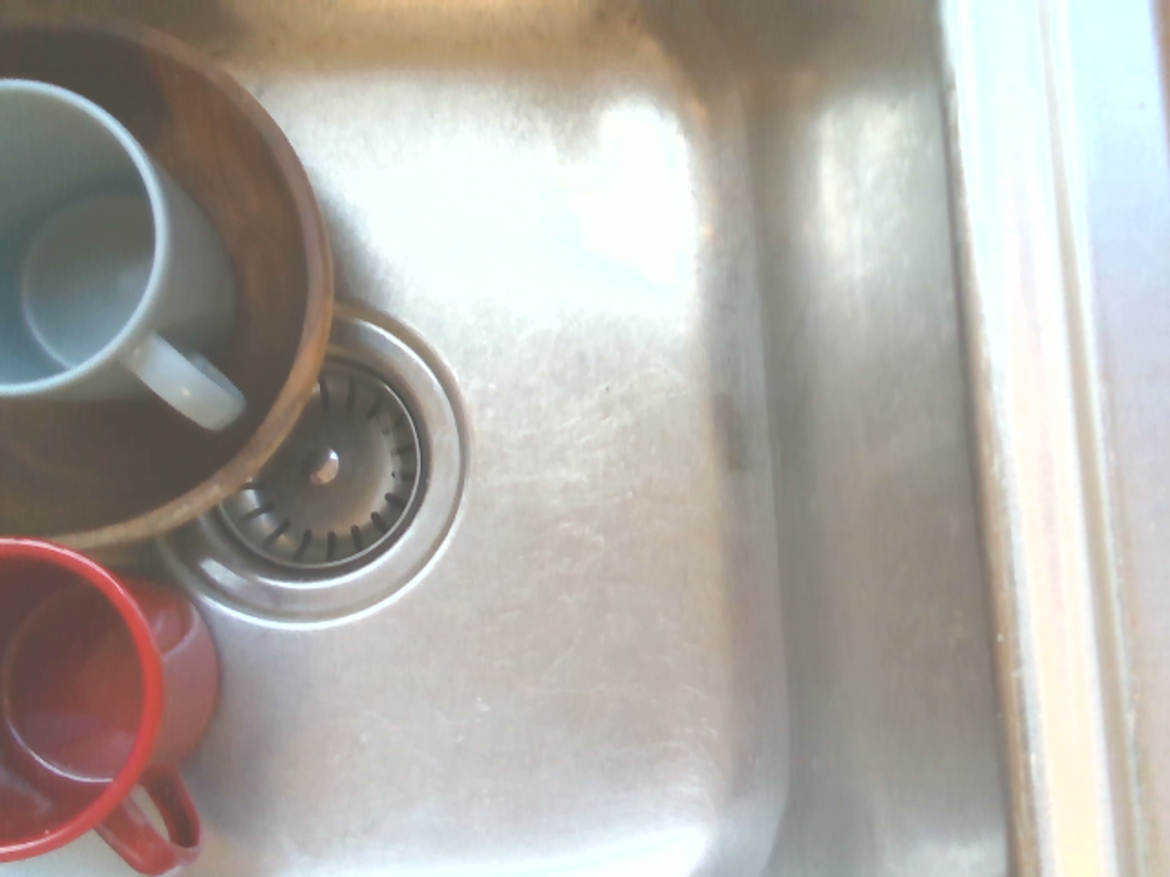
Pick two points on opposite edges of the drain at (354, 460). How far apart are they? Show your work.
Physical size ~ 7.4 cm
Edges: (279, 561), (399, 400)
Apparent size = sqrt((399 - 279)**2 + (561 - 400)**2) = 201 px
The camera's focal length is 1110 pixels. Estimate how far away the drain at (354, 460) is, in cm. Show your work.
Distance = focal length * physical size / apparent size = 1110 * 7.4 / 201 = 40.9 cm
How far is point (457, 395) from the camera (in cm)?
41.5
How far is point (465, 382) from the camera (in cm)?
41.5
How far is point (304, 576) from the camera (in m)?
0.412
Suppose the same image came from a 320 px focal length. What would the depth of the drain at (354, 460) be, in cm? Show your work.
Distance = focal length * physical size / apparent size = 320 * 7.4 / 201 = 11.8 cm
